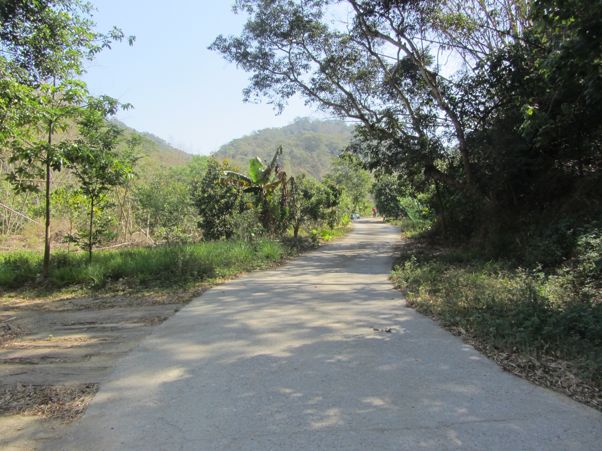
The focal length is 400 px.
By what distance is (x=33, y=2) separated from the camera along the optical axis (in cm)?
844

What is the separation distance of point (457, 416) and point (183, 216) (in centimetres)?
1666

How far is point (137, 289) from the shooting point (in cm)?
934

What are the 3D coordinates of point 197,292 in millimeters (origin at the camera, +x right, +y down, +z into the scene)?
(-2301, 1489, 8789)

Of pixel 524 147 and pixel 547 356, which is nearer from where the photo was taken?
pixel 547 356

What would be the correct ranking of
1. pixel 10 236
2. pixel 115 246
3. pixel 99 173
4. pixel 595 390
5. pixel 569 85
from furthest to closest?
1. pixel 10 236
2. pixel 115 246
3. pixel 99 173
4. pixel 569 85
5. pixel 595 390

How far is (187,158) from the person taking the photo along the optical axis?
74.2 meters

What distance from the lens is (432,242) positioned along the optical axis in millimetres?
17250

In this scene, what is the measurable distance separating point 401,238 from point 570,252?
1450cm

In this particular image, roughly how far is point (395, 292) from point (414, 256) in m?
5.23

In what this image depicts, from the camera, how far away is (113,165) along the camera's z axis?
31.7 feet

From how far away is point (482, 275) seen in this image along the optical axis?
867cm

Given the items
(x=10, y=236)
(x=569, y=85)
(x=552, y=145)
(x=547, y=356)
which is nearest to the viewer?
(x=547, y=356)

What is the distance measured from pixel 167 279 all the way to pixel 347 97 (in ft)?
37.2

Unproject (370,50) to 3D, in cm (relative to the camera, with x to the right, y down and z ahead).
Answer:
(274, -691, 1562)

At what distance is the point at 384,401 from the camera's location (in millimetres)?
3637

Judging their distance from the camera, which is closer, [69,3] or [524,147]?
[69,3]

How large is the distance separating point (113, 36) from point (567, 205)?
12695 millimetres

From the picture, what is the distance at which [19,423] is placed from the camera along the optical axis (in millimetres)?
3391

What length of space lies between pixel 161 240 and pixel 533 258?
49.5 ft

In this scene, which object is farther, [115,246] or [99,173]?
[115,246]

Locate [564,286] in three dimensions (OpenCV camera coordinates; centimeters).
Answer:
(477, 110, 718)

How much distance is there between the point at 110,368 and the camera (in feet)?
15.1
